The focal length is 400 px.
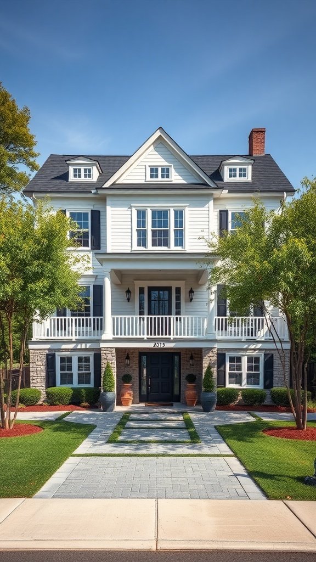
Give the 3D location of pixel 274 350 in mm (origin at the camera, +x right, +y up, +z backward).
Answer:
(5115, -3059, -17594)

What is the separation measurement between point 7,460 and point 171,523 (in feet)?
15.8

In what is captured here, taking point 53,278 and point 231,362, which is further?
point 231,362

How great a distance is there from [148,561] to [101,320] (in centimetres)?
1322

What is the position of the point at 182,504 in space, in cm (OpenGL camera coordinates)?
(43, -397, -710)

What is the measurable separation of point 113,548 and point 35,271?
300 inches

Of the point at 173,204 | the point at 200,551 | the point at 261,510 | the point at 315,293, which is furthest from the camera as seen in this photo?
the point at 173,204

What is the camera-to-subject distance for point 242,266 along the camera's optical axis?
11.0 meters

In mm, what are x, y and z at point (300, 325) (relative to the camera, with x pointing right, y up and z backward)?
(4531, -1423, -12703)

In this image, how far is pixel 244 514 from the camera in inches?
262

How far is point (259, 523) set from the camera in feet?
20.8

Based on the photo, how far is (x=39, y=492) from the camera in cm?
768

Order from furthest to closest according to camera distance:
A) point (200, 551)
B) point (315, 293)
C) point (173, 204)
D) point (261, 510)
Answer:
point (173, 204), point (315, 293), point (261, 510), point (200, 551)

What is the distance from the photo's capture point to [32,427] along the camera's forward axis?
12719 mm

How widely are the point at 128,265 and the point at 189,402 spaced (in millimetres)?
6431

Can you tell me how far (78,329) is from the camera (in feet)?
59.3

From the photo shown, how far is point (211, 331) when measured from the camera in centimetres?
1659

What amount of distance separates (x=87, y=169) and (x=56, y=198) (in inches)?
87.6

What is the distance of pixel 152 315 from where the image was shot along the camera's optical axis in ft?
57.5

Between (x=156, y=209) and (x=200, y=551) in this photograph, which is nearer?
(x=200, y=551)

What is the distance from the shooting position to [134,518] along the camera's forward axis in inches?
256

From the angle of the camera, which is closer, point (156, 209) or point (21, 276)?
point (21, 276)

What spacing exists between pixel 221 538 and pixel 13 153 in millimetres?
22275
